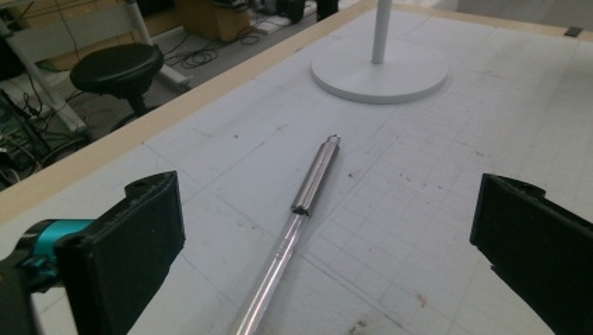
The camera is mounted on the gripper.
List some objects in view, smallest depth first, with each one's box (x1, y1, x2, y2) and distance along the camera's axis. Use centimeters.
white round stand: [312, 0, 448, 103], 45.7 cm
black stool: [70, 43, 164, 130], 101.6 cm
white metal desk: [0, 0, 189, 133], 152.4 cm
cardboard box: [175, 0, 250, 42], 213.9 cm

